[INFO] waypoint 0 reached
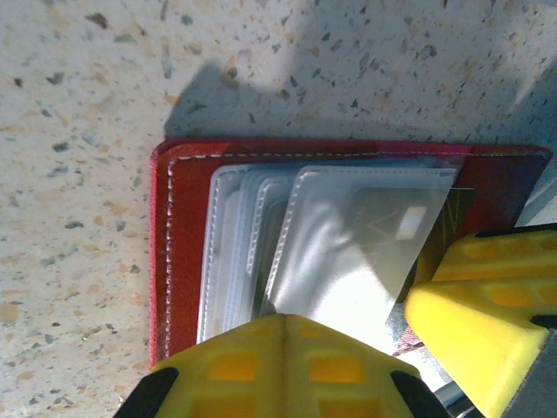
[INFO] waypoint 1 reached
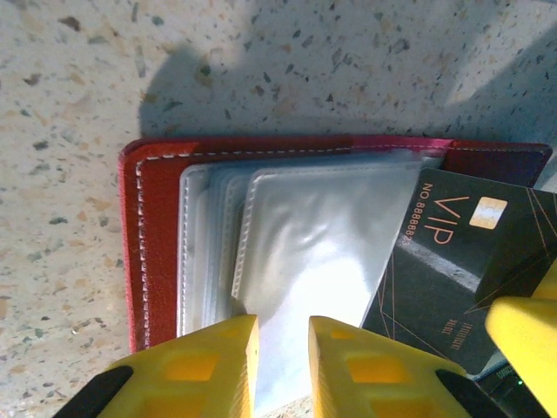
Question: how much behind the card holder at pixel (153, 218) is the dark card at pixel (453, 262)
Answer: 2.1 inches

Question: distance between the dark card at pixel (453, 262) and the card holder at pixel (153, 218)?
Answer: 4.2 inches

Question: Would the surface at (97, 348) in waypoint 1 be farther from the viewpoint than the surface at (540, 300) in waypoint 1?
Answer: no

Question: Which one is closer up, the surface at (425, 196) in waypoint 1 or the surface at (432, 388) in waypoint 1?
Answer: the surface at (432, 388) in waypoint 1

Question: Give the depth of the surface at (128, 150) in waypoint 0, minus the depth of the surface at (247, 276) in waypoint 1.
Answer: -0.9 inches

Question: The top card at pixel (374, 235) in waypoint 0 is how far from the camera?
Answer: 3.8 inches

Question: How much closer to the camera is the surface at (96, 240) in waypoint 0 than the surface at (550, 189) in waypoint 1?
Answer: 4.6 inches

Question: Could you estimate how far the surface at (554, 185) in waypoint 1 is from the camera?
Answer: 7.4 inches

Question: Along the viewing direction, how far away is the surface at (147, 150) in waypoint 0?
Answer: 2.5 inches

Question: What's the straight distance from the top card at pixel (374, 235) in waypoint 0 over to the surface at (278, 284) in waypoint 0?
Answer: 1.2 inches

